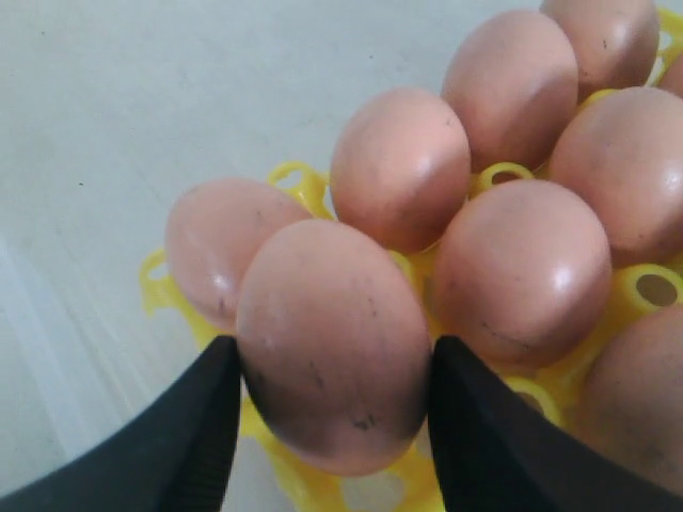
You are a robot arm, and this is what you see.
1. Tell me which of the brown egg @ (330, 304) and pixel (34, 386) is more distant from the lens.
Pixel (34, 386)
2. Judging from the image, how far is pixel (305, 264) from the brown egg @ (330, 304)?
1.0 centimeters
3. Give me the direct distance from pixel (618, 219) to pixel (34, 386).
19.9 centimeters
